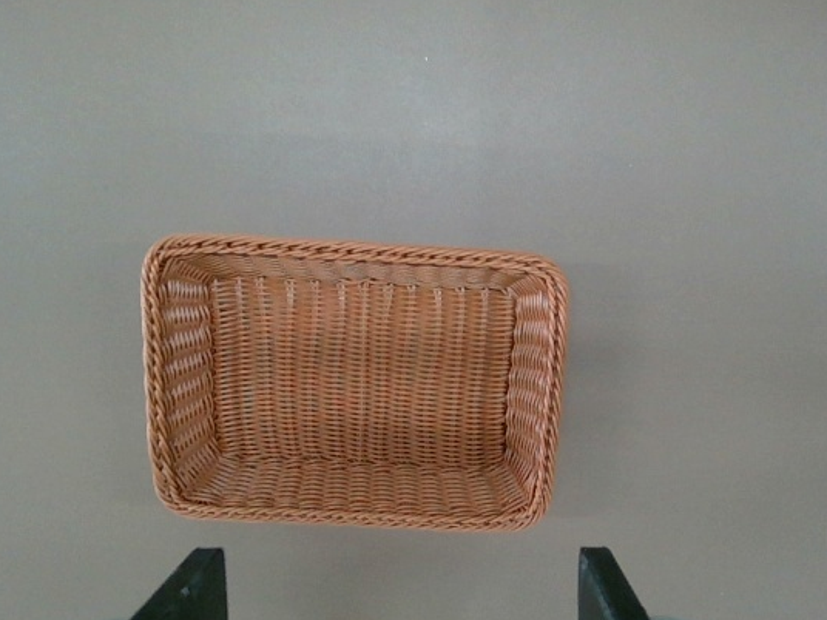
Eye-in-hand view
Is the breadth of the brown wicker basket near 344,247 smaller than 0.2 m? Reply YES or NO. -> NO
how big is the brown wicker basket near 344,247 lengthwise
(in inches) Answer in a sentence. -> The length of the brown wicker basket near 344,247 is about 13.3 in.
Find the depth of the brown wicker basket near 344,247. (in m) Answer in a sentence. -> From the lens, the brown wicker basket near 344,247 is about 0.466 m away.
